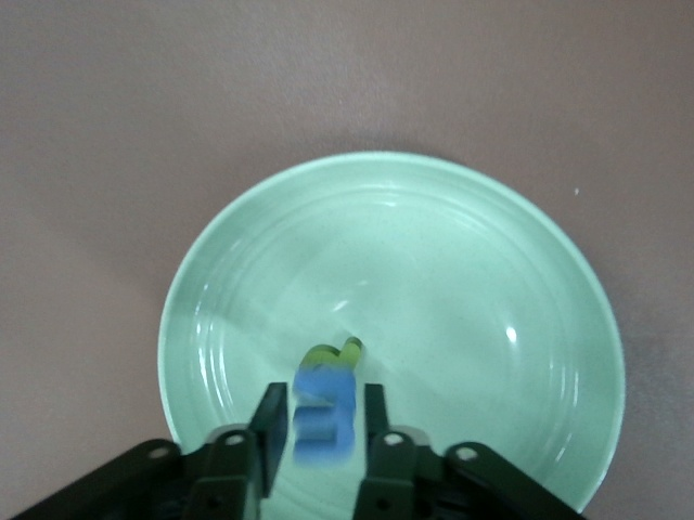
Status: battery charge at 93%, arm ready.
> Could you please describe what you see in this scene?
A round, pale green plate rests on a plain brownish-grey surface. A small blue object with a yellow-green top is over the plate, between the two black fingers of a gripper. The small object looks somewhat blurred.
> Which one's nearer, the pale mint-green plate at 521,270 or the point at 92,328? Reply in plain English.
It's the pale mint-green plate at 521,270.
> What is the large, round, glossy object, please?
A plate
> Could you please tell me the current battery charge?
93%
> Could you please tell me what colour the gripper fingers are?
Black
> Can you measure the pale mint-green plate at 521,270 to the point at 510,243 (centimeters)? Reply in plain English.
1.3 cm
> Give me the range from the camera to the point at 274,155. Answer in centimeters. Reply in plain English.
The depth is 19.4 cm.
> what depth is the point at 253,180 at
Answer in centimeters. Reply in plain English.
Estimated at 19.8 cm.
